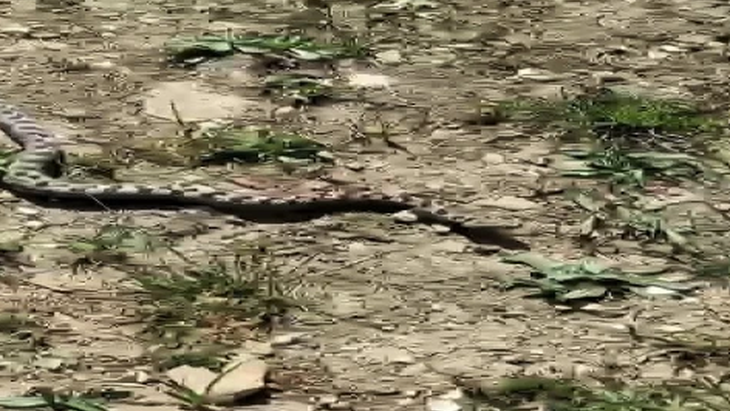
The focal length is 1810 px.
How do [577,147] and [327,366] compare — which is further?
[577,147]

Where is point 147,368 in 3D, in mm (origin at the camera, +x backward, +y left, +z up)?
(-3631, 437, -328)

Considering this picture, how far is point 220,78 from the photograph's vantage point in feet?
17.9

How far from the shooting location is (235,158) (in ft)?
15.8

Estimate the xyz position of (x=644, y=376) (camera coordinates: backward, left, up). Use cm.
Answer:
(-366, -56, -34)

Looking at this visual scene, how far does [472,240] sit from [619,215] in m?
0.40

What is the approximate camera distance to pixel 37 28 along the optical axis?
5878 mm

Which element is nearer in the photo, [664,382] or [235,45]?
[664,382]

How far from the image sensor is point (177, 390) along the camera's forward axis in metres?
3.54

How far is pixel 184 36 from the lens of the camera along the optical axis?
5.82 meters

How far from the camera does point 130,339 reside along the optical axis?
148 inches

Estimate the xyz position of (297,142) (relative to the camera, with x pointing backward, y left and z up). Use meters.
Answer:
(-4.90, 0.18, 0.17)

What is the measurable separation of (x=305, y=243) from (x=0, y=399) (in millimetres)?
1036

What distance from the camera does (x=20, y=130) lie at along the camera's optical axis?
4874mm

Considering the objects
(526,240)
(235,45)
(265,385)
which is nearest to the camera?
(265,385)

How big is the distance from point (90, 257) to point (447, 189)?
101cm

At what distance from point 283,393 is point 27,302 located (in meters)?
0.69

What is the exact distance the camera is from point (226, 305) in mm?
3894

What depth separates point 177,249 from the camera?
4.20 metres

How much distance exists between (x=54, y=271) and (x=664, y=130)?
1.86 metres

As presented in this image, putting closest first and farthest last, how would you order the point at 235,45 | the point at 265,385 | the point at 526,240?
the point at 265,385
the point at 526,240
the point at 235,45

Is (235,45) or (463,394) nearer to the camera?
(463,394)

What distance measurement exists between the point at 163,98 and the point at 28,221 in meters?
1.02
